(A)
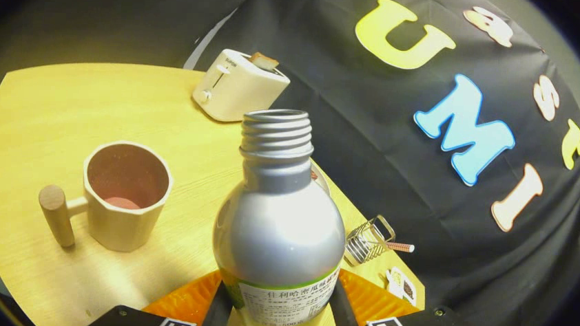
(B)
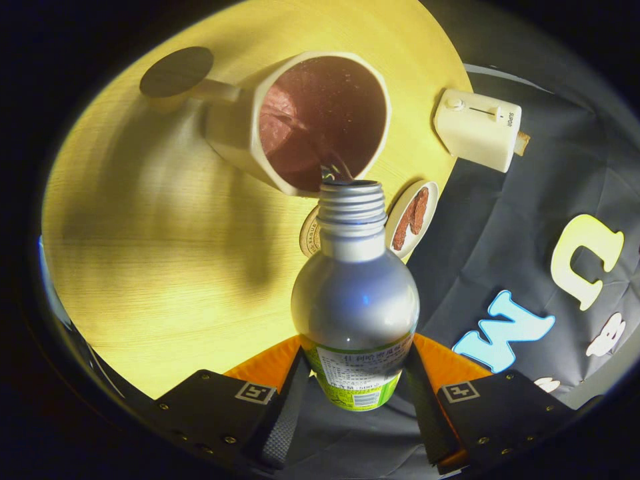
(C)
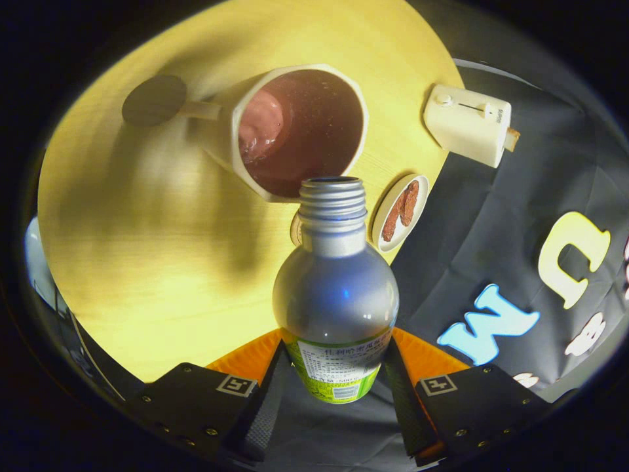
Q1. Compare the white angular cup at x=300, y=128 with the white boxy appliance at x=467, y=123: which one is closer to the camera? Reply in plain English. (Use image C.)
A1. Depth-wise, of the white angular cup at x=300, y=128 and the white boxy appliance at x=467, y=123, the nearer is the white angular cup.

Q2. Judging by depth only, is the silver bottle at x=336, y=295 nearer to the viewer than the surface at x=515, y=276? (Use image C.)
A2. yes

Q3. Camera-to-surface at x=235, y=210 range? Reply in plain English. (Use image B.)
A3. The distance from the camera to the surface at x=235, y=210 is 19.3 centimeters.

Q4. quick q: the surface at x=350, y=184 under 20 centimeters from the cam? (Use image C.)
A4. yes

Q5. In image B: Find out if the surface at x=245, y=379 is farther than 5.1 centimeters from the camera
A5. yes

